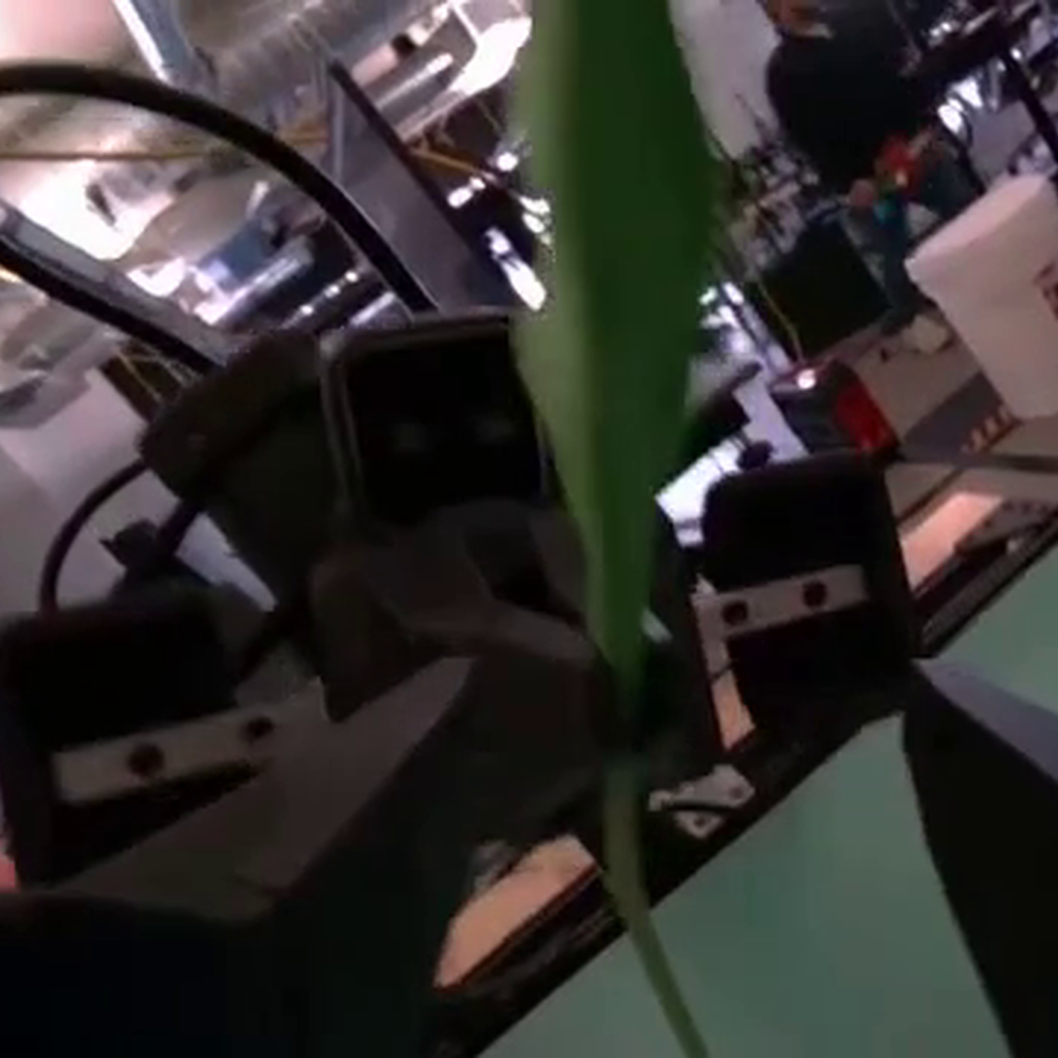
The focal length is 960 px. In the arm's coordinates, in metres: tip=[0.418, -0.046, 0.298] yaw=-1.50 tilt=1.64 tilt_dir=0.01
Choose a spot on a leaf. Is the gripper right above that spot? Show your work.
Leaf: at (609, 354)
Spot straight below the gripper: (704, 693)
Gap right in the image ~ 0.014 m, after correcting for the viewing angle (in raw pixels, the point is left of the landing spot)
Gap up in the image ~ -0.012 m, after correcting for the viewing angle (in raw pixels, the point is above the landing spot)
Image right, in the arm's axes = (cos(yaw), sin(yaw)) = (cos(-1.50), sin(-1.50)) = (0.071, -0.997)
Image up, in the arm's axes = (-sin(yaw), cos(yaw)) = (0.997, 0.071)
Move = gap right * image right + gap up * image up = 0.014 * (0.071, -0.997) + (-0.012) * (0.997, 0.071) = (-0.011, -0.015) m
Target = tip + move = (0.418, -0.046) + (-0.011, -0.015) = (0.407, -0.061) m
Length of the move = sqrt((-0.011)**2 + (-0.015)**2) = 0.019 m
Lined up (within 0.02 m)? 0.019 < 0.02, so yes
